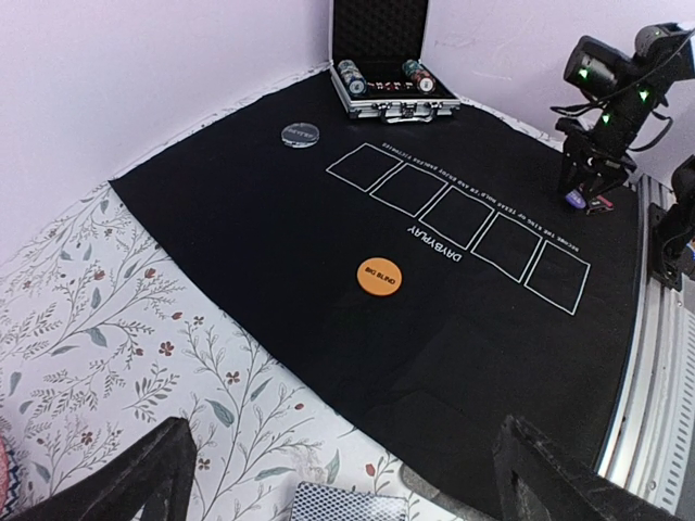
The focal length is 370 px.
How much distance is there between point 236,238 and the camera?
16.89 inches

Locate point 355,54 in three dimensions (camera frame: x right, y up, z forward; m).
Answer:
(0.024, 0.425, 0.705)

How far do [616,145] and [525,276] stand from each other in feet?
0.71

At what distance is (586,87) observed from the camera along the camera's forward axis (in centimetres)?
35.1

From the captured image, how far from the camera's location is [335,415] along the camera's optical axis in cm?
30.6

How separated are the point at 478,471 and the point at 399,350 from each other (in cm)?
13.9

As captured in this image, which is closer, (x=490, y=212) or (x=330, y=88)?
(x=490, y=212)

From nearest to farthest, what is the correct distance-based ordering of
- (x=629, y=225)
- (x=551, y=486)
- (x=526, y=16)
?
(x=551, y=486), (x=629, y=225), (x=526, y=16)

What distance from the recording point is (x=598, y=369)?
0.33 metres

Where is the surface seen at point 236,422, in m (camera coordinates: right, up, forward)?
(-0.096, -0.148, 0.296)

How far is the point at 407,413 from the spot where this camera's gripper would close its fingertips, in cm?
23.6

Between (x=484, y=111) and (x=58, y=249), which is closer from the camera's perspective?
(x=58, y=249)

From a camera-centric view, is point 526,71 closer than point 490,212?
No

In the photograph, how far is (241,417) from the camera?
30.0cm

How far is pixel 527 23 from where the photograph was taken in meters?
0.56

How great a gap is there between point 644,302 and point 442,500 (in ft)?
1.24

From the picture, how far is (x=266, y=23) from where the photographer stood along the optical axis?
0.60 m

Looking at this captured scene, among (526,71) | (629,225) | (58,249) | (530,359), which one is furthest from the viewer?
(526,71)

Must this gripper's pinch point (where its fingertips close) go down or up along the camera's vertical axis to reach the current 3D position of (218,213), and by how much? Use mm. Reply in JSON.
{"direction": "up", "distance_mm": 107}

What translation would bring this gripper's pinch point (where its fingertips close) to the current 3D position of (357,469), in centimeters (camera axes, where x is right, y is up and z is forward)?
(1.1, -12.8, 18.2)

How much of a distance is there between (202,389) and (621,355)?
1.488ft

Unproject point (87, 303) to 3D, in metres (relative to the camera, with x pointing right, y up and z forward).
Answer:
(-0.302, -0.056, 0.362)

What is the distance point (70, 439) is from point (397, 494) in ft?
1.03

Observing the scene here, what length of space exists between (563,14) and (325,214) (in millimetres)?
586

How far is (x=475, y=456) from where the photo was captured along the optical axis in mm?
278

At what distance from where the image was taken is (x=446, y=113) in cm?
61.7

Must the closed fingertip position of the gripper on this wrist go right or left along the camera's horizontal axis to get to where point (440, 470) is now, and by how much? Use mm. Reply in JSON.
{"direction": "right", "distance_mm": 82}
